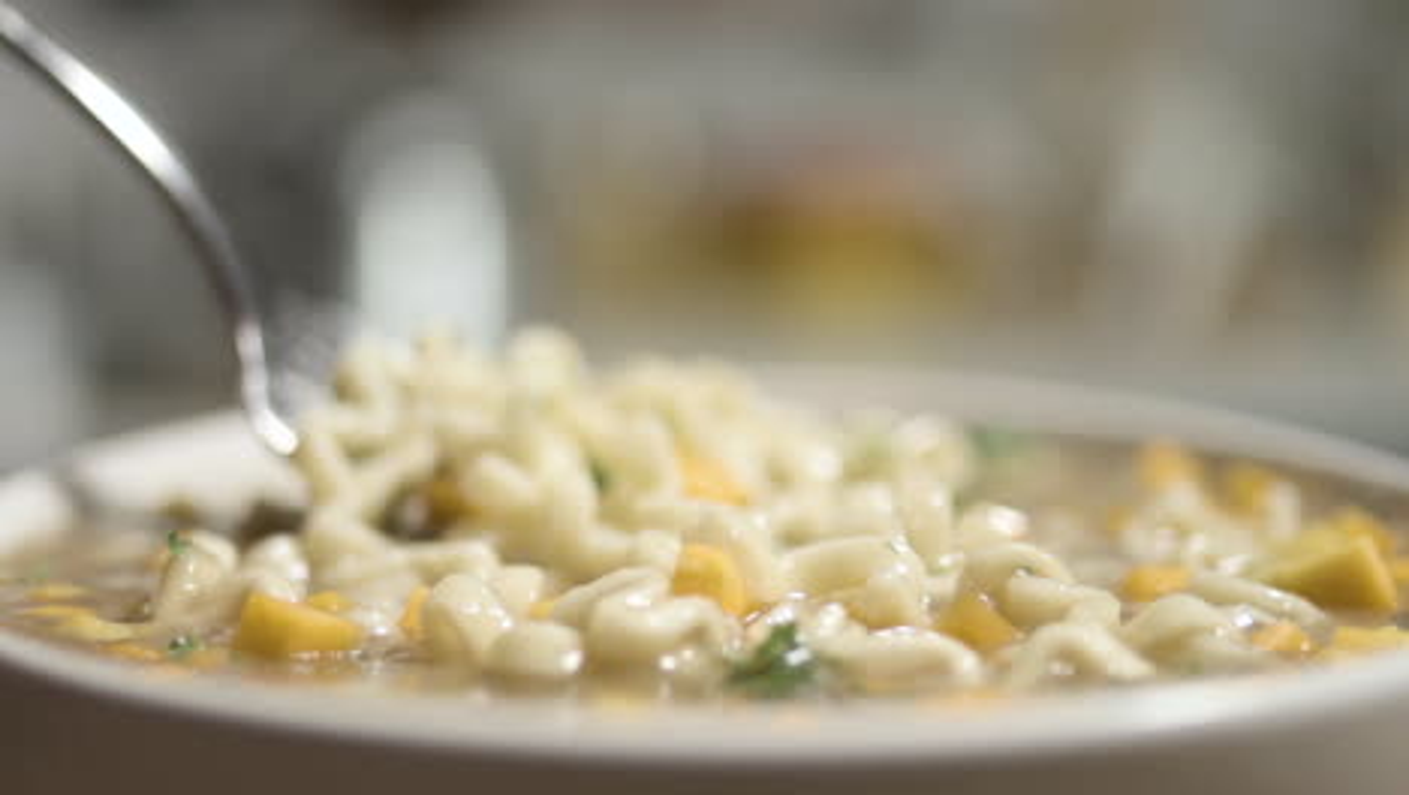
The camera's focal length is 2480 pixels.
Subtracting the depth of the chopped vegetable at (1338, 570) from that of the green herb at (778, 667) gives -2 inches.
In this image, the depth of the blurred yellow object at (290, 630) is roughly 11 inches.
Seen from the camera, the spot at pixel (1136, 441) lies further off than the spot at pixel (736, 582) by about 6 inches.
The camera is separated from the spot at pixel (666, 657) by 11 inches.
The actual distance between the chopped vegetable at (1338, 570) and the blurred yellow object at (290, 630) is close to 5 inches.
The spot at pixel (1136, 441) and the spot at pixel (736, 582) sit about 6 inches from each other.
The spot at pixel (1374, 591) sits 12 inches from the camera.
